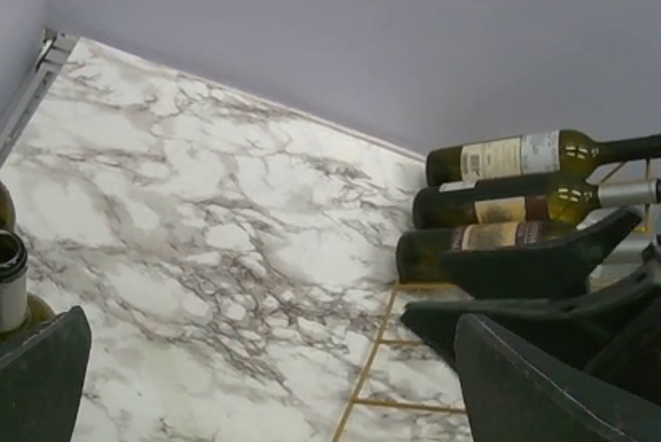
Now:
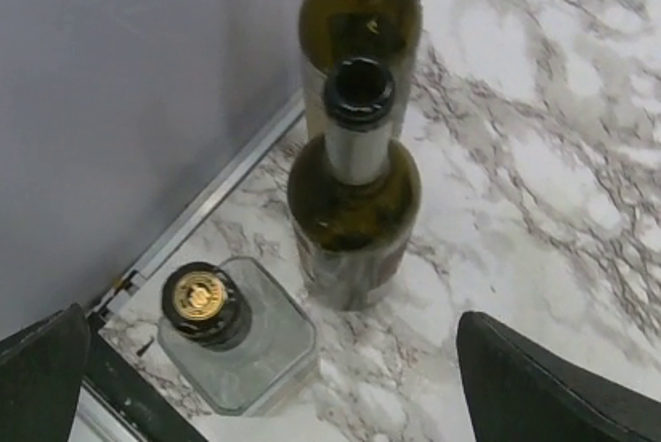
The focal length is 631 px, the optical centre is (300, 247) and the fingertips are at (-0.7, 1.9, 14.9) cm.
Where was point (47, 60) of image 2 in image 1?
out of view
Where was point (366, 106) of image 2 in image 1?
[6, 264]
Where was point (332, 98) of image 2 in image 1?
out of view
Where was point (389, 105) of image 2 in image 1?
[23, 259]
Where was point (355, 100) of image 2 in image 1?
out of view
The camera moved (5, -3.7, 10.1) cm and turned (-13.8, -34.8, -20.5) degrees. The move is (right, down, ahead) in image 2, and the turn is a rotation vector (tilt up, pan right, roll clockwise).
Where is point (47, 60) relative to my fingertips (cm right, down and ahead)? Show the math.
Match in image 1: out of view, so can't triangulate
Estimated depth ≈ 32.9 cm
Right of the camera = (x - centre x) × depth / focal length = (47 - 300) × 32.9 / 631 = -13.2 cm
Down from the camera = (y - centre y) × depth / focal length = (60 - 247) × 32.9 / 631 = -9.8 cm
From the fingertips = (right, down, depth) - fingertips = (-13.2, -9.8, 32.9) - (-0.7, 1.9, 14.9) = (-12.5, -11.7, 18.0) cm
If I closed now, would that point be between the fingertips? no
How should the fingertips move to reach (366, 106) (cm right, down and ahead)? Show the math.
Match in image 1: (6, 264)
Lens distortion: small
With the camera's turn undone = (6, 264) rotated by (13.8, 34.8, 20.5) degrees = (440, 81)
Parallax in x = 440 - 366 = 74 px
Pixels from centre = 440 - 300 = 140 px
Depth = (focal length × move right - pixels from centre × move ahead) / parallax = (631 × 5 - 140 × 10.1) / 74 = (3155 - 1414) / 74 = 1741 / 74 = 23.5 cm
Right of the camera = (x - centre x) × depth / focal length = (366 - 300) × 23.5 / 631 = 2.5 cm
Down from the camera = (y - centre y) × depth / focal length = (106 - 247) × 23.5 / 631 = -5.3 cm
From the fingertips = (right, down, depth) - fingertips = (2.5, -5.3, 23.5) - (-0.7, 1.9, 14.9) = (3.2, -7.2, 8.6) cm
If I closed now, would that point be between the fingertips? no
